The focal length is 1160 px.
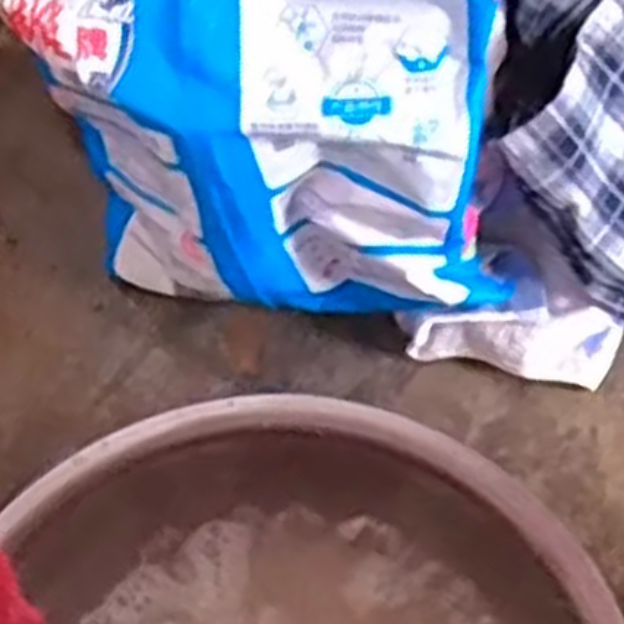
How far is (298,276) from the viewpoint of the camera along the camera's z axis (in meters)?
0.666

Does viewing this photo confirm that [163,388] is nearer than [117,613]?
No

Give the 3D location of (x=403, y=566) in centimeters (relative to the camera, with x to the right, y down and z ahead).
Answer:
(5.2, 14.4, 64.7)

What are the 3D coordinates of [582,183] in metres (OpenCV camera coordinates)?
(0.145, -0.068, 0.623)

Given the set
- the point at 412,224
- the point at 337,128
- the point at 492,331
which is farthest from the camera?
the point at 492,331

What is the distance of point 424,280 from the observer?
25.00 inches

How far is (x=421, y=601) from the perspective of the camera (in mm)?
640

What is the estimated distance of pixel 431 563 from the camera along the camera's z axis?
0.646 metres

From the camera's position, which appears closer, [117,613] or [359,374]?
[117,613]

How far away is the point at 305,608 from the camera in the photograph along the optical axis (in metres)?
0.641

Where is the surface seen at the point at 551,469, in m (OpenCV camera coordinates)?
(0.142, 0.093, 0.680)

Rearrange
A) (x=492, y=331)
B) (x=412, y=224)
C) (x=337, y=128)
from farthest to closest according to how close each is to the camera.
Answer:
(x=492, y=331) > (x=412, y=224) > (x=337, y=128)

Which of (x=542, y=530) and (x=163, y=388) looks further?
(x=163, y=388)

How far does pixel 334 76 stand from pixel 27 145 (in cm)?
29.9

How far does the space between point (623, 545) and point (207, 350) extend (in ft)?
0.916

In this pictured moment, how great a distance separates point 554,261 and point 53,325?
312 millimetres

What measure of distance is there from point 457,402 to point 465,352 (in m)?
0.031

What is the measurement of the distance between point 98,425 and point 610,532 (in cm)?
31.2

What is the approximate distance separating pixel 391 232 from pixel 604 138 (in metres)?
0.126

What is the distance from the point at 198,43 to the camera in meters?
0.550

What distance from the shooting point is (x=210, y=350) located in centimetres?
73.0

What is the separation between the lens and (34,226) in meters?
0.758

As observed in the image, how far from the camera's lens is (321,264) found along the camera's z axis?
26.78 inches
